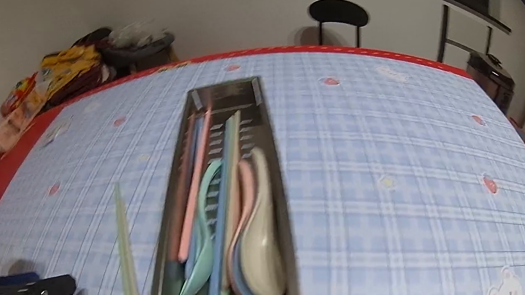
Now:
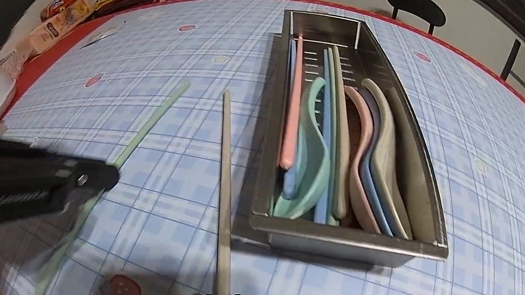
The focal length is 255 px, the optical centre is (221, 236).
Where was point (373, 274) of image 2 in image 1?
out of view
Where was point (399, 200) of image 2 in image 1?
[275, 262]
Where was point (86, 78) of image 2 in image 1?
[48, 186]
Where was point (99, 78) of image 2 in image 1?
[58, 186]
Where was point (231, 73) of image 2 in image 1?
[152, 171]
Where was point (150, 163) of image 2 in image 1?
[103, 266]
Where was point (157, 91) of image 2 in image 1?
[100, 199]
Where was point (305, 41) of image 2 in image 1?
[213, 113]
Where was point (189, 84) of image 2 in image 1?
[122, 190]
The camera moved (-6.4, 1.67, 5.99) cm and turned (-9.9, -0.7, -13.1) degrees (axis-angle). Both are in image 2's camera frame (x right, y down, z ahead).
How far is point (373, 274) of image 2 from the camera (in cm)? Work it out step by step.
Same point in image 1: out of view, so can't triangulate
Depth by eye ≈ 12.4 cm
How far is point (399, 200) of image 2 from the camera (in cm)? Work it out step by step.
Same point in image 1: (275, 262)
Lens distortion: too large to triangulate
Depth by eye ≈ 12.3 cm
